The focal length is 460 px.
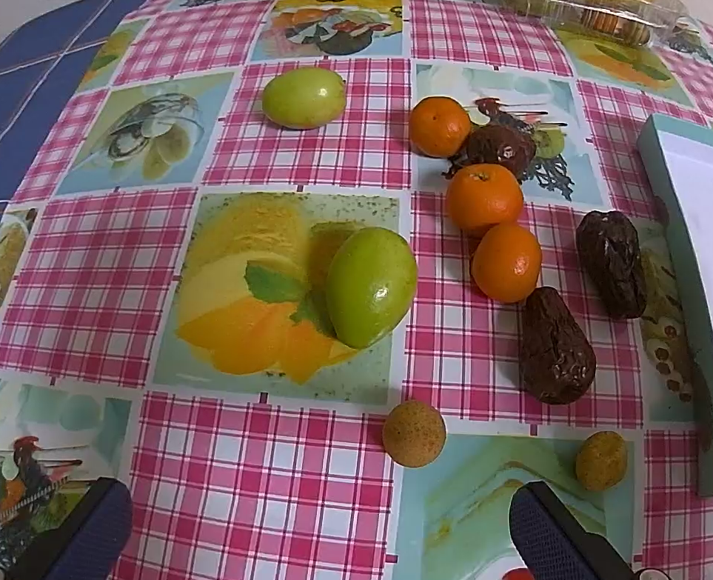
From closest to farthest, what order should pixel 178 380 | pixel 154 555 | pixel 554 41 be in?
pixel 154 555, pixel 178 380, pixel 554 41

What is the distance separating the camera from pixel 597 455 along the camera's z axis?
0.162 metres

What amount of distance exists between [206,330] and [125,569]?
0.122 m

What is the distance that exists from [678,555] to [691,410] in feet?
0.241

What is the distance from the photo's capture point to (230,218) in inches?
9.54

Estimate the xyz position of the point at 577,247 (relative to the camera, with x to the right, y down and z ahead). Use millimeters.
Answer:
(119, -26, 226)

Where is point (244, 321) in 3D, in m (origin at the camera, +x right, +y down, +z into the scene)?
(-0.054, 0.015, 0.214)

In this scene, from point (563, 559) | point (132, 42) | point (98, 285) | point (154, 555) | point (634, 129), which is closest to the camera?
point (563, 559)

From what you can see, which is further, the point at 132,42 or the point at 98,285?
the point at 132,42

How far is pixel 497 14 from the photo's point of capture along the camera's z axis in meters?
0.339

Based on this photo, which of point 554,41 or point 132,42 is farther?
point 132,42

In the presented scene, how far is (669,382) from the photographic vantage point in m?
0.189

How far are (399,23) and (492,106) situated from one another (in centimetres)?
11.8

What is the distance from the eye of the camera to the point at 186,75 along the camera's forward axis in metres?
0.312

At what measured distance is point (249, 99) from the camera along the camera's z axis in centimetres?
29.1

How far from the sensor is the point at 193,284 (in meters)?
0.225

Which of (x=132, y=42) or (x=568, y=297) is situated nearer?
(x=568, y=297)

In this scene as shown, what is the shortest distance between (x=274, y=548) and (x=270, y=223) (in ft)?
0.530

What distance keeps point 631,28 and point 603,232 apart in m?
0.274

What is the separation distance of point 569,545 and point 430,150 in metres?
0.215

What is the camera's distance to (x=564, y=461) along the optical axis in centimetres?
17.6

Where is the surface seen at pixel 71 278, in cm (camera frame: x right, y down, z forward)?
(-16.8, -1.1, 23.2)

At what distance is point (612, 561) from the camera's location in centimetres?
6.6
